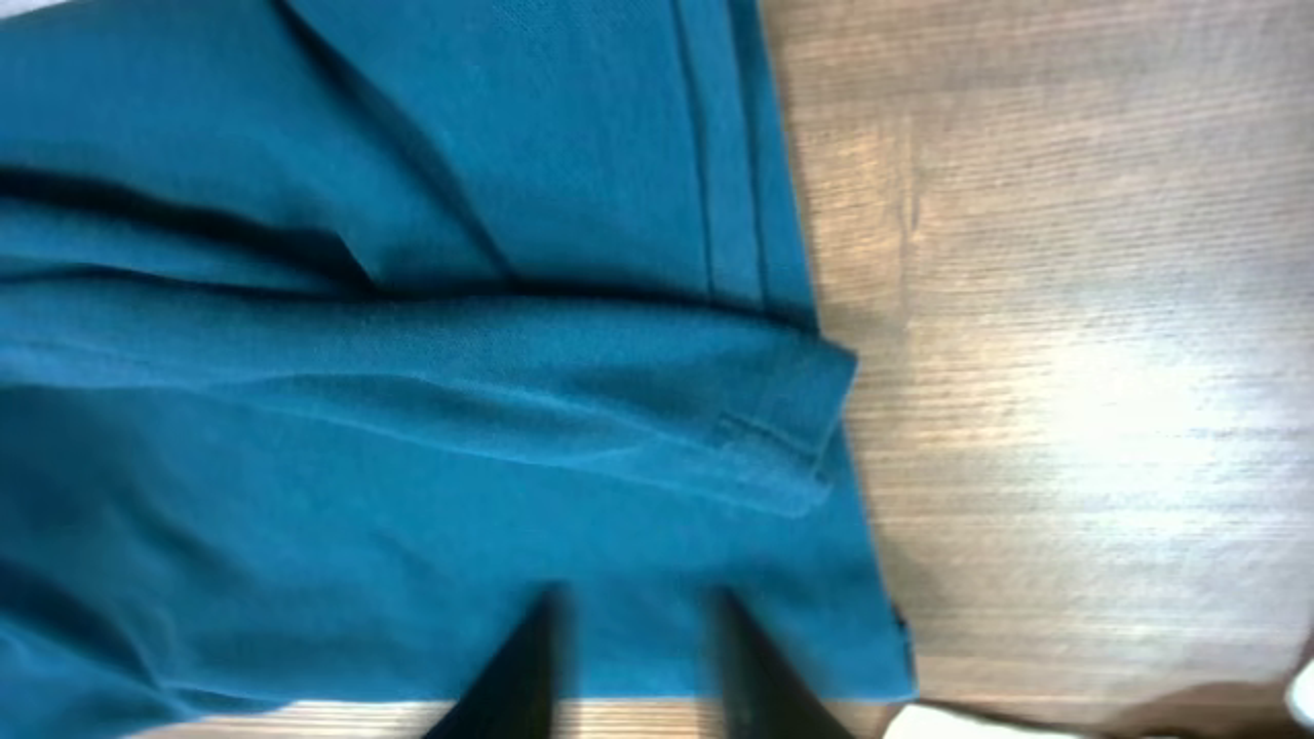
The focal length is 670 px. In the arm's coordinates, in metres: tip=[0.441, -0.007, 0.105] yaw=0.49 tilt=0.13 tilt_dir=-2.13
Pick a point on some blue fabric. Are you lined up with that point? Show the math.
Blue fabric: at (421, 370)
Where the gripper would land: (693, 319)
Error right in the picture: about -0.076 m
Error up in the picture: about -0.015 m
Picture right, in the arm's axes = (cos(yaw), sin(yaw)) = (cos(0.49), sin(0.49)) = (0.882, 0.471)
Picture up, in the arm's axes = (-sin(yaw), cos(yaw)) = (-0.471, 0.882)
Move = error right * picture right + error up * picture up = -0.076 * (0.882, 0.471) + (-0.015) * (-0.471, 0.882) = (-0.060, -0.049) m
New position = tip + move = (0.441, -0.007) + (-0.060, -0.049) = (0.381, -0.056) m
Distance to move = sqrt((-0.060)^2 + (-0.049)^2) = 0.077 m
Lined up (within 0.02 m)? 0.077 >= 0.02, so no
